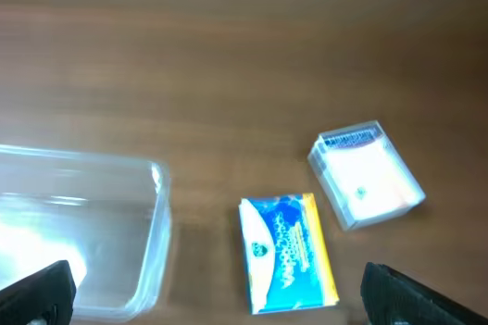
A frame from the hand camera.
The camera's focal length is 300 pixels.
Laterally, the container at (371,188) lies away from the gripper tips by 6.1 in right.
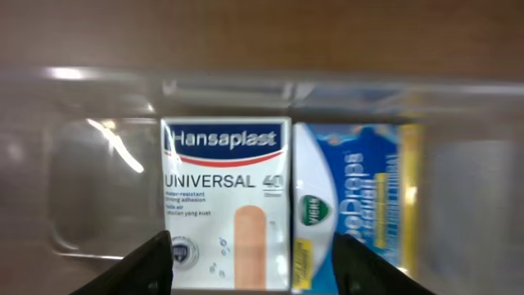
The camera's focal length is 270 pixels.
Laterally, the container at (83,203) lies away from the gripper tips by 5.6 in left.
